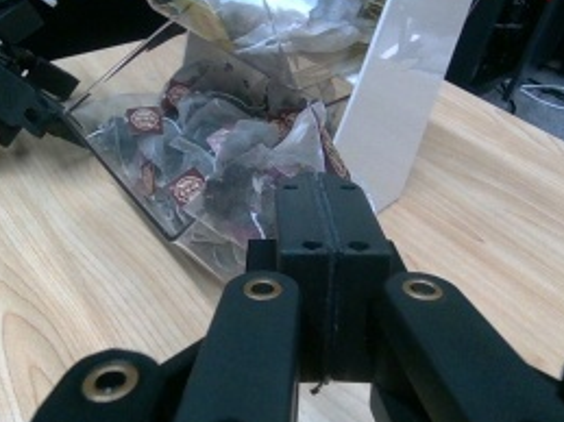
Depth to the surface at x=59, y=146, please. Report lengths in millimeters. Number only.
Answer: 375
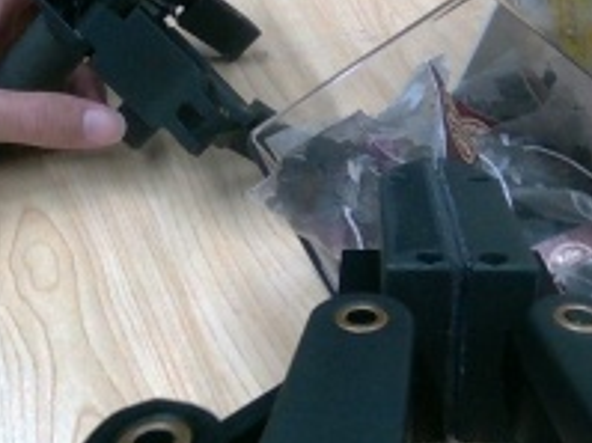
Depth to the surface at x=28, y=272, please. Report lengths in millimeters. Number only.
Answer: 266
